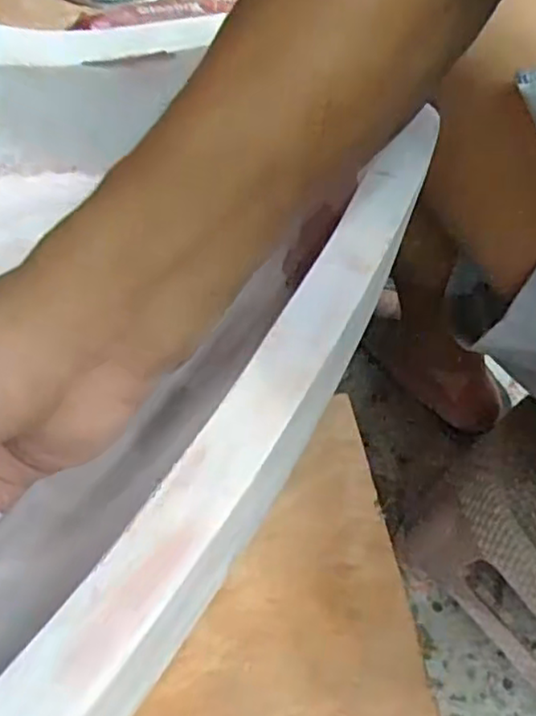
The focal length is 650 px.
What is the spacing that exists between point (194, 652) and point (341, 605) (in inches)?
2.87

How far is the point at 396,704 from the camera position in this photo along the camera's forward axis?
0.312m

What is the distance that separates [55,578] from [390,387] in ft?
1.571

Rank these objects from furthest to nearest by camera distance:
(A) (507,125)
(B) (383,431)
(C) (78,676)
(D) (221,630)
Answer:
(B) (383,431)
(A) (507,125)
(D) (221,630)
(C) (78,676)

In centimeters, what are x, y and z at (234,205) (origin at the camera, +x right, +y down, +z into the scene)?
(-1.1, -5.1, 21.3)

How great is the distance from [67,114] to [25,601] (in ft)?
0.828

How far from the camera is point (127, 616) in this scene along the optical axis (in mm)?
197

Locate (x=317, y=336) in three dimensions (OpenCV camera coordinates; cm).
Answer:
(1.9, -0.9, 25.1)

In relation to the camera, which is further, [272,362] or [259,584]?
[259,584]

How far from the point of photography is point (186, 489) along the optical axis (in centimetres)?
21.8

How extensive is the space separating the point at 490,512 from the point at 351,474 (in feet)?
0.496

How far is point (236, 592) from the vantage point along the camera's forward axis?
1.078 ft

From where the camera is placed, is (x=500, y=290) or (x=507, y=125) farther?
(x=500, y=290)

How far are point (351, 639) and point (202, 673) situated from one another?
0.233 feet

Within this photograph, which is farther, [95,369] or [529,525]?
[529,525]

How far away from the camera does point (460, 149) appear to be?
0.398 m

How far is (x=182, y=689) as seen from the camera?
0.308 m

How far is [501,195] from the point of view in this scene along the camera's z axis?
0.414 metres

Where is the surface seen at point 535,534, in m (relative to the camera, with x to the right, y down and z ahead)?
(0.177, 0.115, 0.444)

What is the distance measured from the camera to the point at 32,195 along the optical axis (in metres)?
0.385

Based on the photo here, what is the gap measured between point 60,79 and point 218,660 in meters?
0.304

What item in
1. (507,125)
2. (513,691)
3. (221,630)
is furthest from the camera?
(513,691)

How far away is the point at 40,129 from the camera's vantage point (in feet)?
1.194
